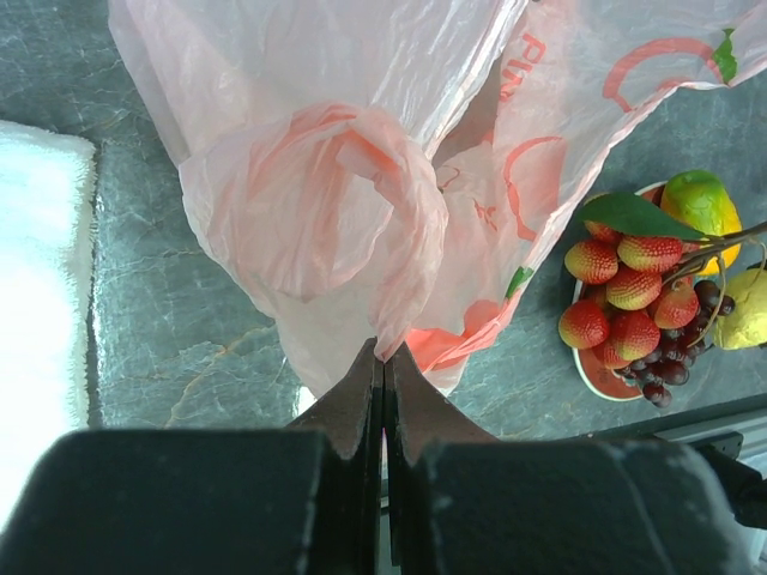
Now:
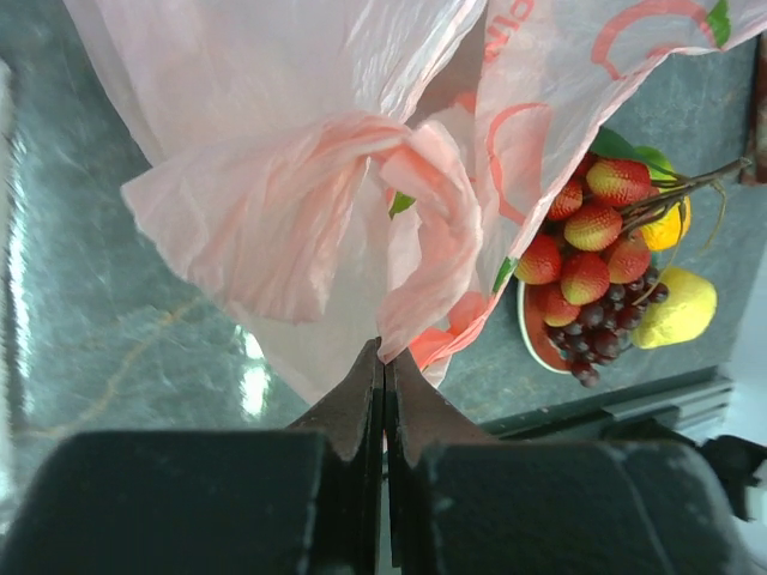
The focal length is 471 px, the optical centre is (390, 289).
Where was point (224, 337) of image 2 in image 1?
[272, 367]
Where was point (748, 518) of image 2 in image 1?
out of view
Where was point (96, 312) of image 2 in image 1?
[161, 347]
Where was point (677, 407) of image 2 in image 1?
[739, 434]
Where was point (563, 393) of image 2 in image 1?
[608, 418]
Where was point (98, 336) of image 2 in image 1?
[163, 368]
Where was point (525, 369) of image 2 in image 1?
[566, 395]
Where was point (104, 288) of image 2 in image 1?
[168, 326]
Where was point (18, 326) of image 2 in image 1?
[98, 360]
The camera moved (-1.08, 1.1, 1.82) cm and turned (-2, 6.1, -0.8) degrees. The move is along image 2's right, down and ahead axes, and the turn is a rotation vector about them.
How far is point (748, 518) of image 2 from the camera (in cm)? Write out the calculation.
Same point in image 1: out of view, so can't triangulate
Depth by eye ≈ 51.8 cm
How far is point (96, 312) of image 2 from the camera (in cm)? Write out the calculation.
Same point in image 1: (161, 347)
Lens distortion: small
With the camera's turn undone = (161, 347) rotated by (2, -6.1, 0.8) degrees = (96, 330)
Disparity in y = 330 − 312 = 18 px
Pixels from centre = 330 − 289 = 41 px
Depth = (focal length × move down − pixels from centre × move ahead) / disparity = (471 × 1.1 − 41 × 1.82) / 18 = (518.1 − 74.62) / 18 = 443.48 / 18 = 24.6 cm
